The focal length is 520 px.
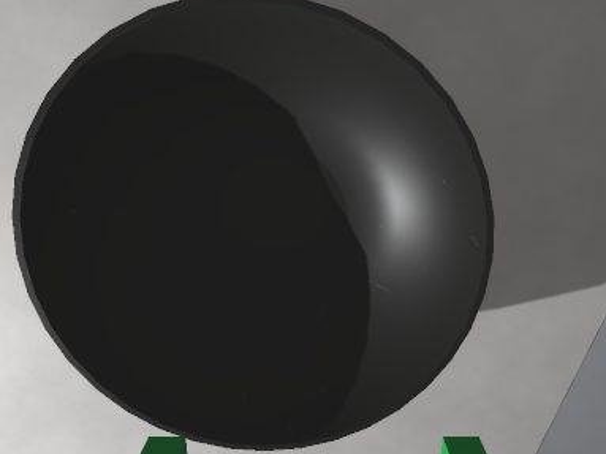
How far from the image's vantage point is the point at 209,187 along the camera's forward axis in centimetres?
26.2

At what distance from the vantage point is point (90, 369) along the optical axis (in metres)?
0.231

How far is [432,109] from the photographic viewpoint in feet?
0.678

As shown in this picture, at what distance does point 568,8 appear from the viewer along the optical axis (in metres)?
0.239

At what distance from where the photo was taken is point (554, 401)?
0.968ft

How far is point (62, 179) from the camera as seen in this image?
226 mm

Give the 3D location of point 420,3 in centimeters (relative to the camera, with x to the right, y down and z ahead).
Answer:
(5.3, -9.9, 24.1)

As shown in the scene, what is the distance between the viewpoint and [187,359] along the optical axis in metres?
0.263

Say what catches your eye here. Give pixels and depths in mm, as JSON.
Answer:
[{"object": "bowl", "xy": [253, 220], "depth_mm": 266}]

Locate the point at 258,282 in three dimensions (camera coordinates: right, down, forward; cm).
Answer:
(-2.3, 3.0, 27.5)

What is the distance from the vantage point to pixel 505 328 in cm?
28.3
